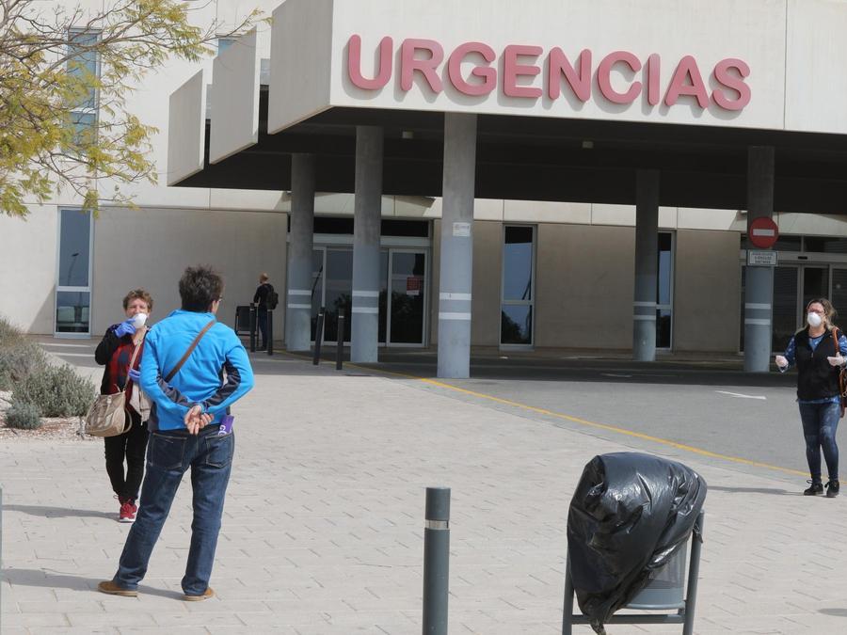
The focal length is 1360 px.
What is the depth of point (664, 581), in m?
5.34
